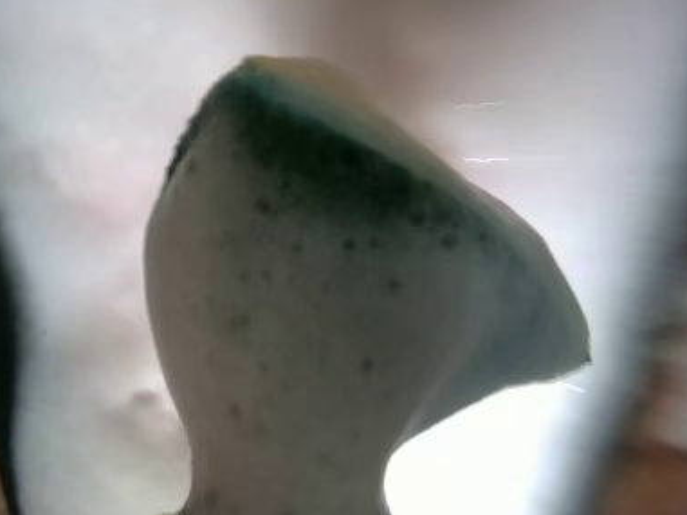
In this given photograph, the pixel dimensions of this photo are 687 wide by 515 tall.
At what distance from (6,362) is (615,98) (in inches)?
8.90

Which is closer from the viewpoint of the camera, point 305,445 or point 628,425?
point 305,445

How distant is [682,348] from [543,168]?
74mm

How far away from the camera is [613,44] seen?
0.152 meters

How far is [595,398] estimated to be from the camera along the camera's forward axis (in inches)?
7.83

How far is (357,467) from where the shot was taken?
2.96 inches

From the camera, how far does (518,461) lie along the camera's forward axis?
0.213 metres

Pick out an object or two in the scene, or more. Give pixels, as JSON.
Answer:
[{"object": "foamy sponge", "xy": [332, 319]}]

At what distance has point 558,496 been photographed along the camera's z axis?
218 millimetres

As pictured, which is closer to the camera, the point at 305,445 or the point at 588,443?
the point at 305,445

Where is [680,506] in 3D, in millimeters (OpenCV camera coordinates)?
(117, 87, 215)

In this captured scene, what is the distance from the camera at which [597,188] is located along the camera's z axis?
0.169m

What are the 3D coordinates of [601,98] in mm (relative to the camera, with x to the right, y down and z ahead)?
(66, -41, 158)

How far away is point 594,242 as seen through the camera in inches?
6.93

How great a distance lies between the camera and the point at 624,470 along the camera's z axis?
21.0 centimetres

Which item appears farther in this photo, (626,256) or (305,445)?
(626,256)

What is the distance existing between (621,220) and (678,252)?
0.020m
